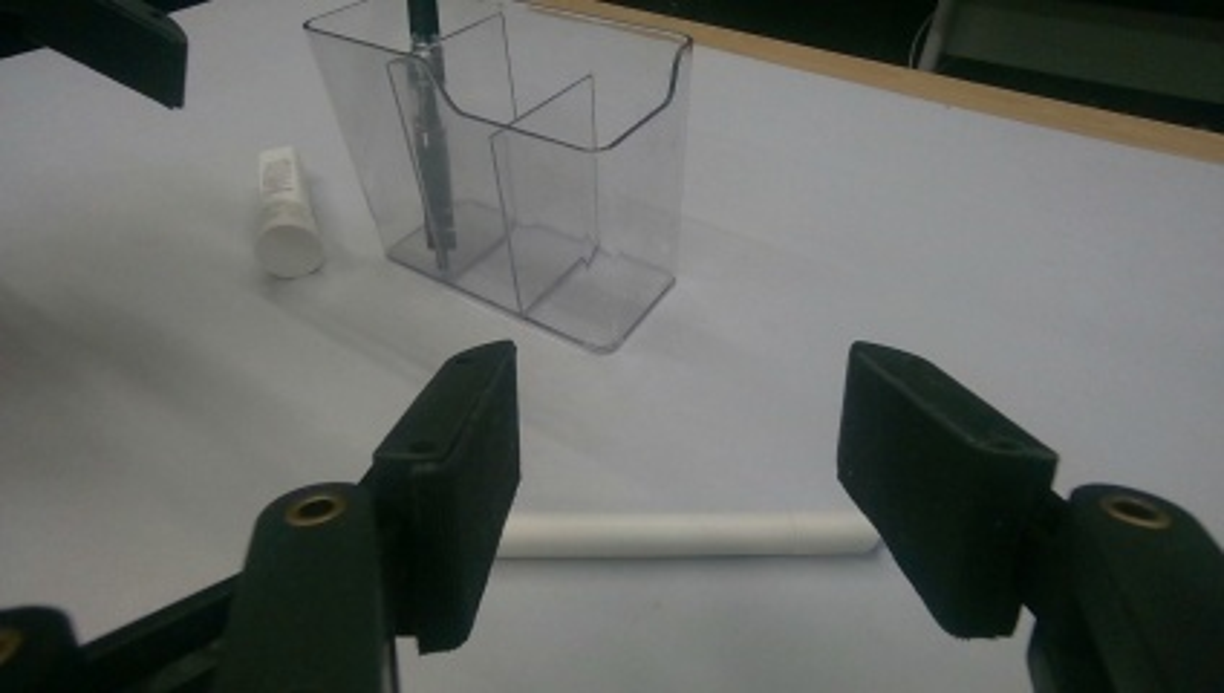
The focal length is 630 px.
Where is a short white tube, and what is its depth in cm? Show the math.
Location: (287, 212)
Edge pixels: (258, 221), (311, 205)
Span in the image = sqrt((311 - 258)^2 + (221 - 205)^2) = 55 px
True span ≈ 2.3 cm
Distance from the camera = focal length * true span / span in the image = 630 * 2.3 / 55 = 26.3 cm
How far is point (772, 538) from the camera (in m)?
0.179
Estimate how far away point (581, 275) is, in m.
0.221
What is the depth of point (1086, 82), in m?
1.443
